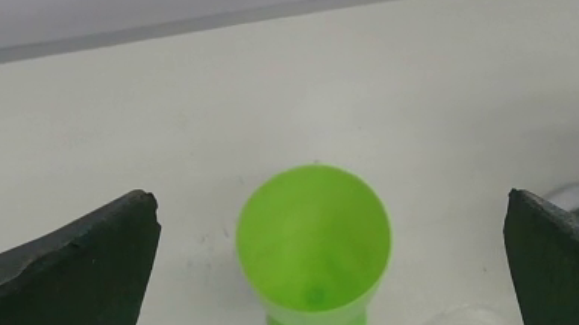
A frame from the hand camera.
Q: Tell me how far the end effector's fingertips are from the lime-green plastic cup at (312,237). Roughly is fine. Don't use digits.
A: two hundred thirty-four millimetres
